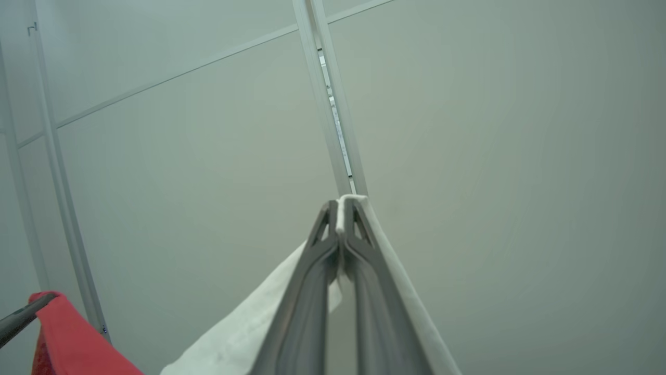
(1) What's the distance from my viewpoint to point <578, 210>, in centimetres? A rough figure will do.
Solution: 53
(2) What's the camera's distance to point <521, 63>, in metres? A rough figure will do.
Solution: 0.52
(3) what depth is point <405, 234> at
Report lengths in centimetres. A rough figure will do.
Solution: 58
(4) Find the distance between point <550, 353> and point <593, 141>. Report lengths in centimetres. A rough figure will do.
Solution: 49
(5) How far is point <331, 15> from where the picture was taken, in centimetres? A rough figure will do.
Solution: 54
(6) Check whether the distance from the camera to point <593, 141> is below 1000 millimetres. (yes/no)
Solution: Yes.
